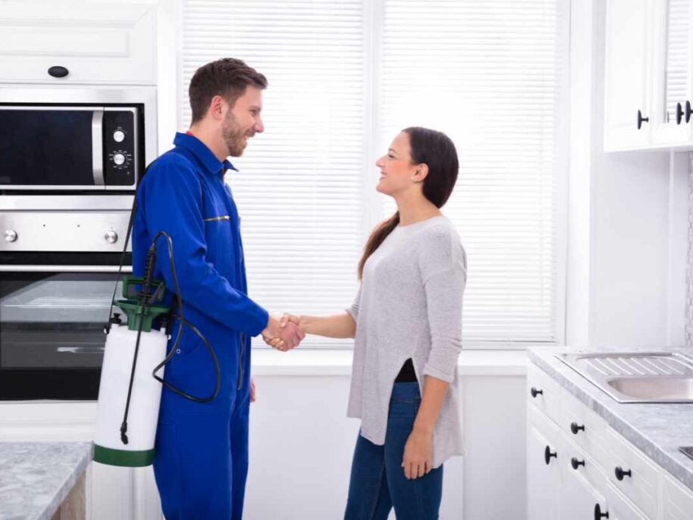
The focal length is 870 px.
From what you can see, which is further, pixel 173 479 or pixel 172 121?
pixel 172 121

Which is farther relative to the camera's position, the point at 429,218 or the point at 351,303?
the point at 351,303

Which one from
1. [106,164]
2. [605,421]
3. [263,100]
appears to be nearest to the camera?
[605,421]

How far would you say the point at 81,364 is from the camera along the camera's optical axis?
9.26 feet

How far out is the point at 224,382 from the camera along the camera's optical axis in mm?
2214

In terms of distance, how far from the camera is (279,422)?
320cm

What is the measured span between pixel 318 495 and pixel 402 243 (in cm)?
138

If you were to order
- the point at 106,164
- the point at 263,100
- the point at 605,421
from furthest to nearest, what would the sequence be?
1. the point at 263,100
2. the point at 106,164
3. the point at 605,421

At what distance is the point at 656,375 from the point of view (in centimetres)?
243

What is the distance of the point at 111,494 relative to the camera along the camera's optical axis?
9.50 feet

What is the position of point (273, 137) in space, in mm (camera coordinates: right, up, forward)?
(-287, 481, 3404)

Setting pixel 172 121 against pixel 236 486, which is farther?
pixel 172 121

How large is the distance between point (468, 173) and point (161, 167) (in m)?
1.58

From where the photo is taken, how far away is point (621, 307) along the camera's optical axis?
3106mm

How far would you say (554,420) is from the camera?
2.50 metres

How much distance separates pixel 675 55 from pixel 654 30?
0.16 meters

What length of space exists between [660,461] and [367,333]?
0.81 meters

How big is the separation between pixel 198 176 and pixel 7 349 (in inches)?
40.8

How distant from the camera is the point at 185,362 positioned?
2.15 m

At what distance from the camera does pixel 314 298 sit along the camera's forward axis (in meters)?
3.44

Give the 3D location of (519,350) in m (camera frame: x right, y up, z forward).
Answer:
(0.69, -0.36, 3.47)

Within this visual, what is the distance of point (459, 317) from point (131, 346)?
0.79 meters

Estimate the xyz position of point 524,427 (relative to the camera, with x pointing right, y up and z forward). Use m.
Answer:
(0.66, -0.62, 3.22)
